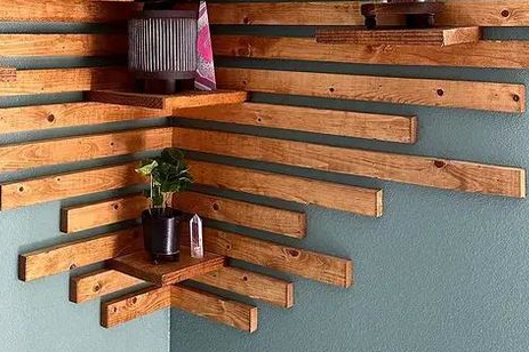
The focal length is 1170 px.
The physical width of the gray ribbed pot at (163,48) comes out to 0.10 m.
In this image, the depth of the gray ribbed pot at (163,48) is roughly 1.72 m.
